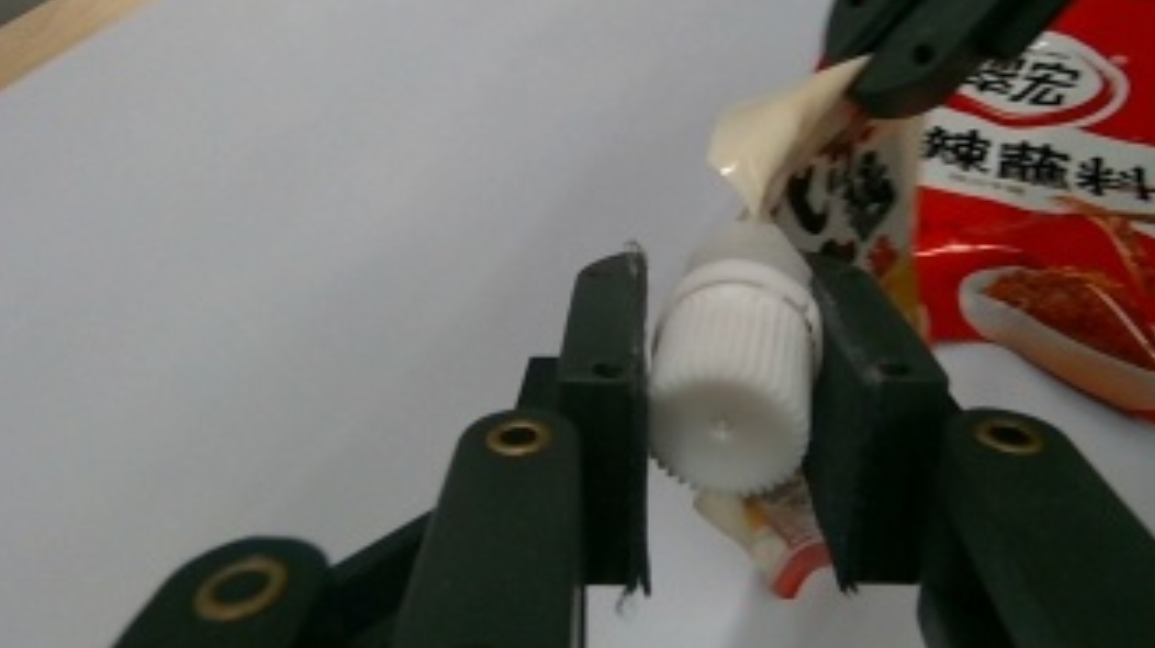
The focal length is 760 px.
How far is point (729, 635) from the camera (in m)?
0.200
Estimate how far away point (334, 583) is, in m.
0.062
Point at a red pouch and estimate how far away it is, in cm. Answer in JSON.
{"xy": [1072, 229], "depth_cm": 24.6}
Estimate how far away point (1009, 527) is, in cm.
6.0
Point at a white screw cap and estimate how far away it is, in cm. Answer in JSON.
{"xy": [736, 355], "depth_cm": 8.5}
